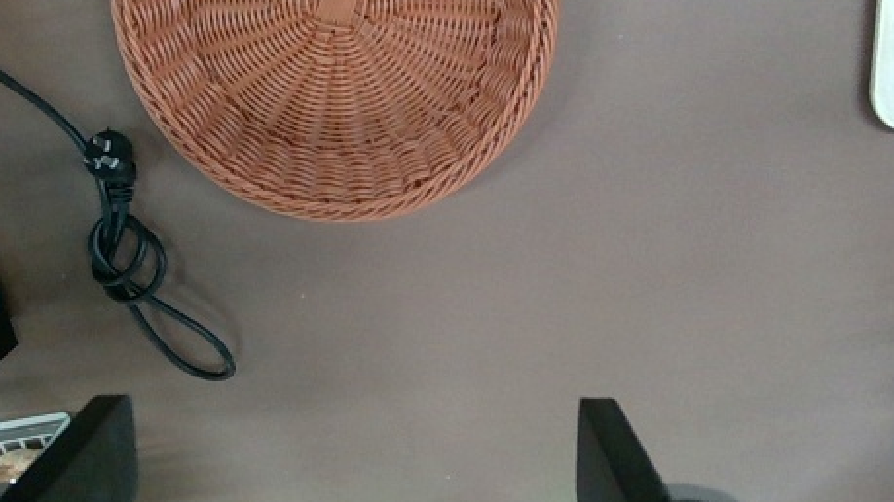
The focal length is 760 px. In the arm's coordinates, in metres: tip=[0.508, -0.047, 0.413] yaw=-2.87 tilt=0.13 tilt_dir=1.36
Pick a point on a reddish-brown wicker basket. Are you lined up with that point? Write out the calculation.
Reddish-brown wicker basket: pixel (337, 2)
Going straight down, the gripper lands at: (430, 88)
Offset right in the image ≈ -0.065 m
Offset up in the image ≈ 0.062 m
Image right, in the arm's axes = (cos(yaw), sin(yaw)) = (cos(-2.87), sin(-2.87)) = (-0.963, -0.268)
Image up, in the arm's axes = (-sin(yaw), cos(yaw)) = (0.268, -0.963)
Move = offset right × image right + offset up × image up = -0.065 × (-0.963, -0.268) + 0.062 × (0.268, -0.963) = (0.079, -0.042) m
Target = tip + move = (0.508, -0.047) + (0.079, -0.042) = (0.587, -0.089) m
Distance to move = √(0.079² + (-0.042)²) = 0.089 m
Lined up (within 0.02 m)? 0.089 ≥ 0.02, so no
